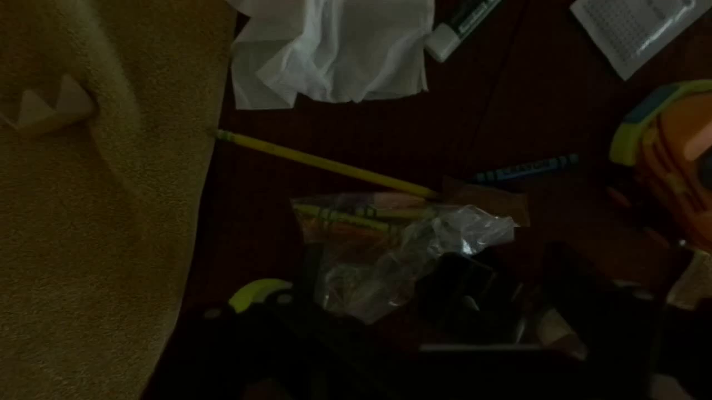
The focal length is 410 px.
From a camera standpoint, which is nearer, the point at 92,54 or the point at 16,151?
the point at 92,54

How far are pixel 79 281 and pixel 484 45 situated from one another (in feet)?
1.125

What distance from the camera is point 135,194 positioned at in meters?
0.286

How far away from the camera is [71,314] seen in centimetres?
31.9

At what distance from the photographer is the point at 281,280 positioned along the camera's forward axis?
0.998ft

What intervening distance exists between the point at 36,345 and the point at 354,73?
0.327 m

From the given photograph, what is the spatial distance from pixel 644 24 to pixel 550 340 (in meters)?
0.225

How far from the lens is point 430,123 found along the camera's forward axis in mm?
290

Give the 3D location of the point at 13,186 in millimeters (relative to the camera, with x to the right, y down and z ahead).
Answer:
(-248, -12, 294)

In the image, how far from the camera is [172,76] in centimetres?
27.7

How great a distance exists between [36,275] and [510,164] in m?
0.365

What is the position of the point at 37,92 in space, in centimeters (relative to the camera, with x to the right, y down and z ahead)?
(-20.6, -7.1, 26.2)

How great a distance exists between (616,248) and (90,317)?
1.341 feet

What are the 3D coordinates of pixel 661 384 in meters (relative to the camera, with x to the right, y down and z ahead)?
(0.232, 0.139, 0.313)

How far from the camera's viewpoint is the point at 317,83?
0.873 feet

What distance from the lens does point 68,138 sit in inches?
11.25

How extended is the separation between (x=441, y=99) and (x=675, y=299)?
23.6cm

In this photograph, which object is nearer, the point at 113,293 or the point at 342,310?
the point at 342,310

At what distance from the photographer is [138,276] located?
1.017 ft

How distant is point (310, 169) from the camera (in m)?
0.299
